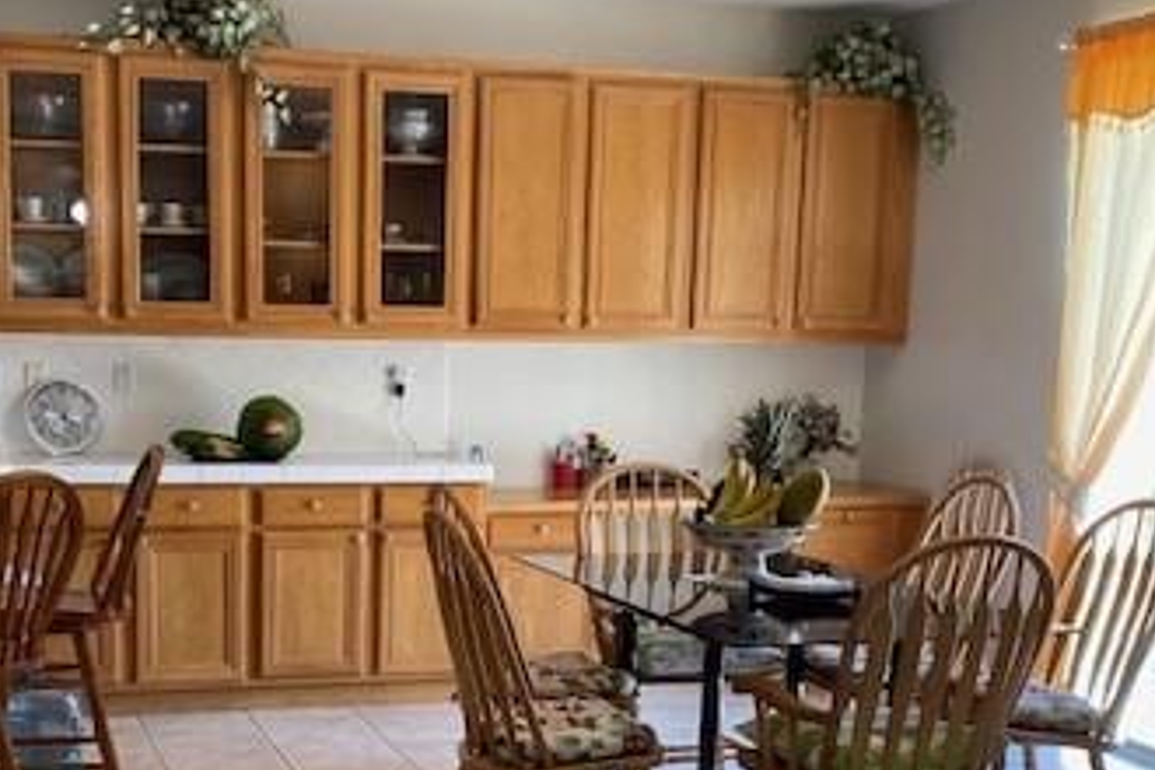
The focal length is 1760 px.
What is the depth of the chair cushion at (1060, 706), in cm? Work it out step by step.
Edge pixels: (1016, 705), (1097, 722)
Actual size ≈ 20.3 cm
Apparent size = √((1097 - 1016)² + (722 - 705)²) = 83 px
Distance = focal length × actual size / apparent size = 1760 × 20.3 / 83 = 430.5 cm
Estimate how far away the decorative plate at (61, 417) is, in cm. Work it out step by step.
Edge pixels: (20, 417), (102, 417)
Actual size ≈ 29.6 cm
Apparent size = 102 - 20 = 82 px
Distance = focal length × actual size / apparent size = 1760 × 29.6 / 82 = 635.3 cm
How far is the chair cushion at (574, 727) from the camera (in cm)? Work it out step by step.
Edge pixels: (492, 745), (655, 745)
Actual size ≈ 37.1 cm
Apparent size = 655 - 492 = 163 px
Distance = focal length × actual size / apparent size = 1760 × 37.1 / 163 = 400.6 cm
